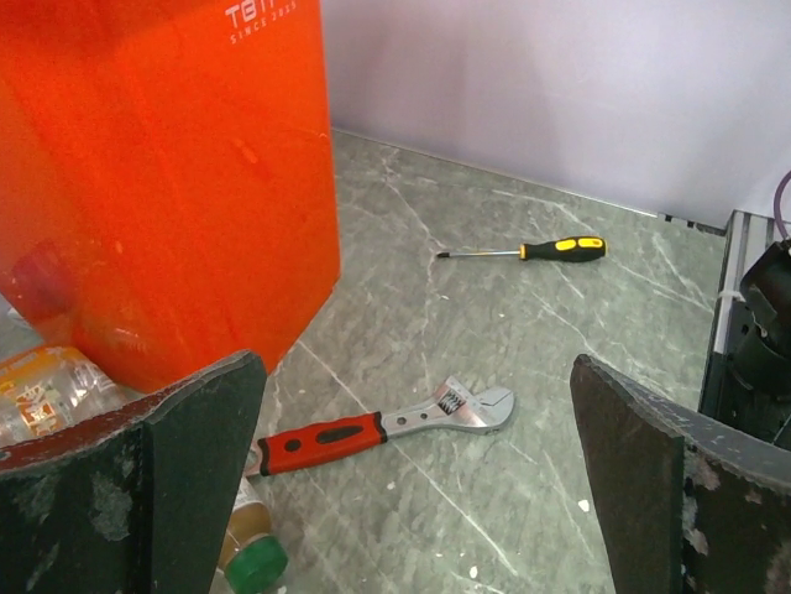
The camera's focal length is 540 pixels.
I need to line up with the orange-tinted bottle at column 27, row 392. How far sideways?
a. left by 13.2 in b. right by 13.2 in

a.

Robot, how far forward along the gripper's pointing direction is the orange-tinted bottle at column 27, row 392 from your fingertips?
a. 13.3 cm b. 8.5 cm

a.

